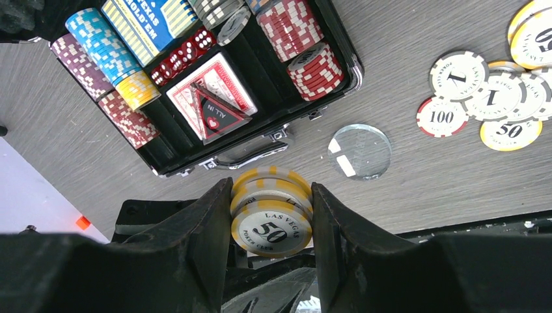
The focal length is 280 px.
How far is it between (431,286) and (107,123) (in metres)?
0.471

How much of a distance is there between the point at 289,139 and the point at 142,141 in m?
0.182

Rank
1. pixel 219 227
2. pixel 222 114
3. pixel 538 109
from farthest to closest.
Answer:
pixel 222 114
pixel 538 109
pixel 219 227

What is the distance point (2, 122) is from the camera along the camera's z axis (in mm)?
525

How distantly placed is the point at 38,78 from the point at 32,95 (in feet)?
0.164

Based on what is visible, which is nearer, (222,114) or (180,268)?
(180,268)

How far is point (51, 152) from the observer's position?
52.2 centimetres

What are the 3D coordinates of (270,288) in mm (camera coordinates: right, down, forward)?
(-4, 64, 137)

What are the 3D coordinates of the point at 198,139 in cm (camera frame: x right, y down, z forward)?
(-9.3, -2.1, 33.3)

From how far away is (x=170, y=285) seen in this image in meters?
0.061

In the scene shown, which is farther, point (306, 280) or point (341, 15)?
point (341, 15)

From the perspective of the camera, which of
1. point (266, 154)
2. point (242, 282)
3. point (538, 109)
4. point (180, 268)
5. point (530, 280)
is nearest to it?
point (530, 280)

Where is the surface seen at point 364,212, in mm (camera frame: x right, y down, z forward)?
(103, 66, 334)

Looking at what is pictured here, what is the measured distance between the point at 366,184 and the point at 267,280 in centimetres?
20.7

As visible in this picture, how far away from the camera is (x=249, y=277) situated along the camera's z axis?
136mm

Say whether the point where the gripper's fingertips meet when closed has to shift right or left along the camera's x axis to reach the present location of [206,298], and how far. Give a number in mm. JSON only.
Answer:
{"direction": "left", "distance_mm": 20}

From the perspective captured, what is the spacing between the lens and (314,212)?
0.129 m

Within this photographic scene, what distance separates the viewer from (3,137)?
55.7cm

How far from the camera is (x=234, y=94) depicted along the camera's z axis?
10.88 inches

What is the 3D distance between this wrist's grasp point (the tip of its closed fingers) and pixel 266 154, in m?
0.179

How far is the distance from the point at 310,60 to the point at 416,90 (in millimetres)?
99

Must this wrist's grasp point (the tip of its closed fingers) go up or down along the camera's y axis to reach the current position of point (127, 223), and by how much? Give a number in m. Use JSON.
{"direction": "down", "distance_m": 0.025}

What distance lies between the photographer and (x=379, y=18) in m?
0.221

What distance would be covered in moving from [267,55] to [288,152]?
11.3 cm

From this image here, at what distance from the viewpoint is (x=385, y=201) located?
314 mm

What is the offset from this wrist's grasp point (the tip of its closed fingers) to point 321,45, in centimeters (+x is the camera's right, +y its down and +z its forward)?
(3.8, -10.7, 7.6)

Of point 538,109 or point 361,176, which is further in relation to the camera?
point 361,176
